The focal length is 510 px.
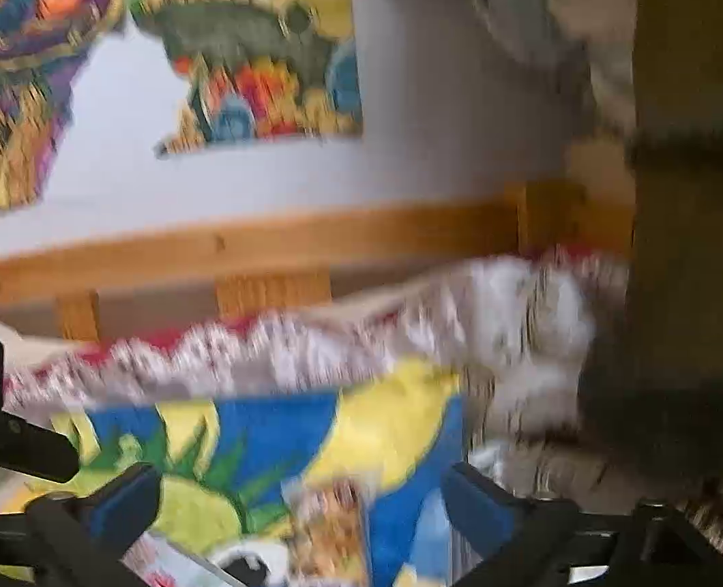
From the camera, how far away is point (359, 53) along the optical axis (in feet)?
1.794

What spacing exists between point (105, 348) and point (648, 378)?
42.6 centimetres

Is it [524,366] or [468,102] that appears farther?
[468,102]

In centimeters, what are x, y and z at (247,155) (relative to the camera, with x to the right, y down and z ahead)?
(-12.6, -15.8, 55.6)

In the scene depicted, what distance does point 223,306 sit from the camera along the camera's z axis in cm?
51.4

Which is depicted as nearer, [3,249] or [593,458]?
[593,458]

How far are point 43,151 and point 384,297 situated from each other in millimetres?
448

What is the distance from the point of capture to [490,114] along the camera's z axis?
0.570 meters

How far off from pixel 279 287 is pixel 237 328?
0.309 feet

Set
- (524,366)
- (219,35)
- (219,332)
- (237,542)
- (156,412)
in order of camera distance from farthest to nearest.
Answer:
(219,35)
(219,332)
(156,412)
(524,366)
(237,542)

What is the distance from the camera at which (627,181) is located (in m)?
0.408

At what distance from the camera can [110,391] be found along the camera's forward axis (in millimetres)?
407

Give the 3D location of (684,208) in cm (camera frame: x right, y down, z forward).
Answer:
(10.9, -3.1, 14.6)

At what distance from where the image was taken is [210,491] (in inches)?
12.28

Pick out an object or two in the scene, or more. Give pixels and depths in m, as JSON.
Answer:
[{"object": "nut bar", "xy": [328, 545], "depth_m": 0.208}, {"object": "wall", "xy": [126, 127], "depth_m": 0.534}]

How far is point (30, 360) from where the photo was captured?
0.443 metres

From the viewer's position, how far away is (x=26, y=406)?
0.412 meters

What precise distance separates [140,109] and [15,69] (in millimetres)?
196
